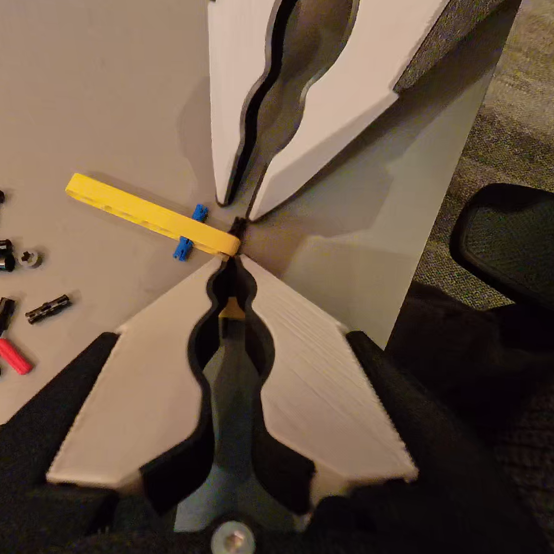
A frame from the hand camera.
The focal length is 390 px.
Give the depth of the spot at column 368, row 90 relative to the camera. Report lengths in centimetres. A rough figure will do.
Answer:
roughly 12 centimetres
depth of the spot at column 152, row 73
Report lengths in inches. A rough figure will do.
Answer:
roughly 7 inches
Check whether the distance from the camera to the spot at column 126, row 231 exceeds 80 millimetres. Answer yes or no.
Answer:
yes
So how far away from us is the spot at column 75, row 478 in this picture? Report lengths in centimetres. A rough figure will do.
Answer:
roughly 6 centimetres
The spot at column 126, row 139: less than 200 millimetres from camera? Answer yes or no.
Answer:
yes
